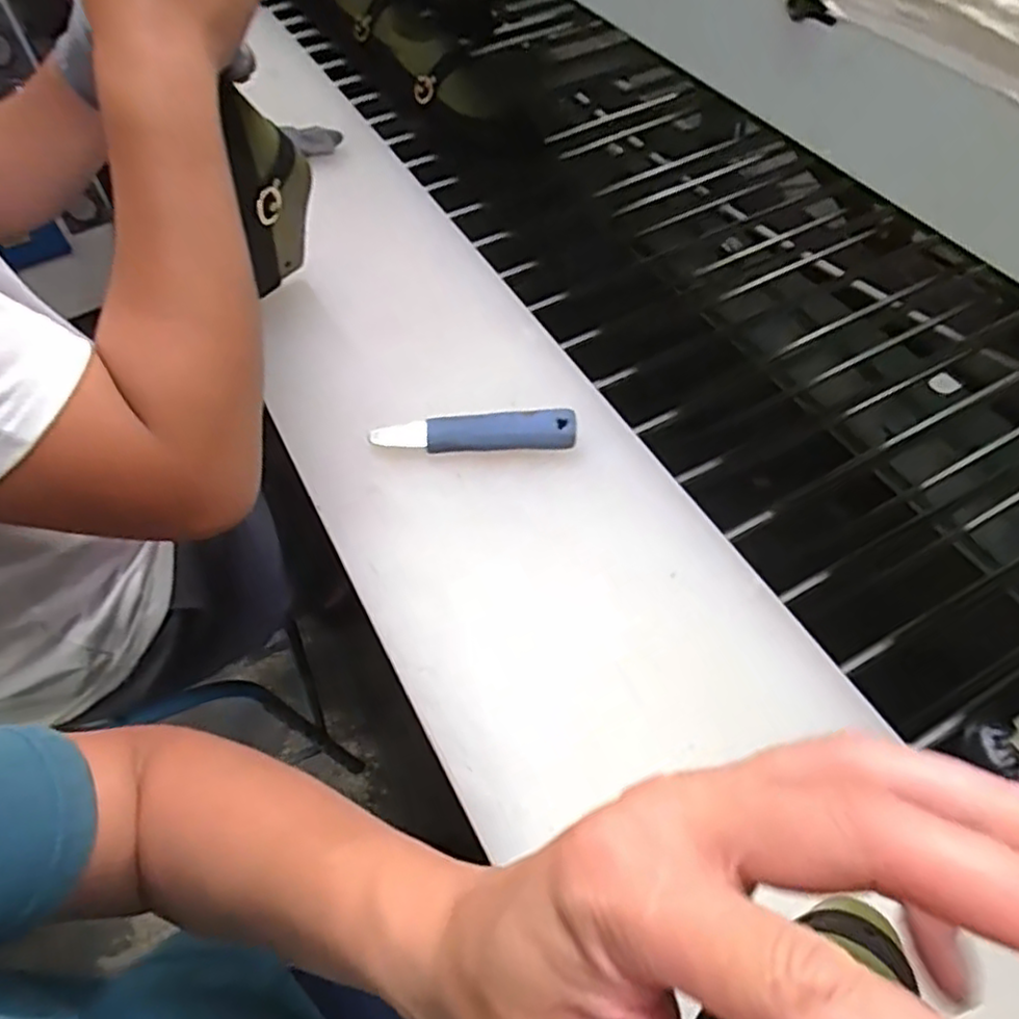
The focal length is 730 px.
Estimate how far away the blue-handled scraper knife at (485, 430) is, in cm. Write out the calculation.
Edges: (369, 440), (577, 427)
True span across the line of sight ≈ 16.0 cm
Apparent span = √((577 - 369)² + (440 - 427)²) = 208 px
Depth = focal length × true span / apparent span = 730 × 16.0 / 208 = 56.2 cm
